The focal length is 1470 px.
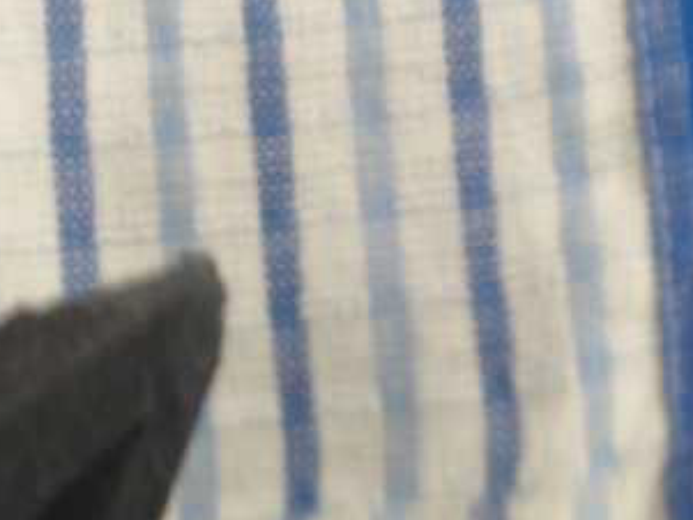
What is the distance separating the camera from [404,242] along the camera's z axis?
0.197 meters

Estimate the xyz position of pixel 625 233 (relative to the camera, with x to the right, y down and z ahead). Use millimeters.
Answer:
(38, -4, 196)

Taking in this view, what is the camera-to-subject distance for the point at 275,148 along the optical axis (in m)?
0.199

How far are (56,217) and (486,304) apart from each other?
0.058 m

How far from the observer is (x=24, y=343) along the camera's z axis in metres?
0.129

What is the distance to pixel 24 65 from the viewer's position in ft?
0.661

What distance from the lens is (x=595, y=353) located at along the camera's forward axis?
19.4 cm

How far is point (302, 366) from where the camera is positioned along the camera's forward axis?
0.638ft

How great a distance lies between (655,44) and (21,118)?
87 mm

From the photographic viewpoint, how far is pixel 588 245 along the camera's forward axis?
196 mm

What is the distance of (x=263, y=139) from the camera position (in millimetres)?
199

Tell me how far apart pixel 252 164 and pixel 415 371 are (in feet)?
0.117

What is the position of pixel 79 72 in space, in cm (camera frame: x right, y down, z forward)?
(-3.6, -2.5, 20.1)

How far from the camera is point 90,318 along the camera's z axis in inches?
5.42

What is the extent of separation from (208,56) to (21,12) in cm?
2.6

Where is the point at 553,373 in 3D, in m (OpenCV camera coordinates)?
(0.027, 0.015, 0.193)

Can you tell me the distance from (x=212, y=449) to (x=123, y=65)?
53 mm
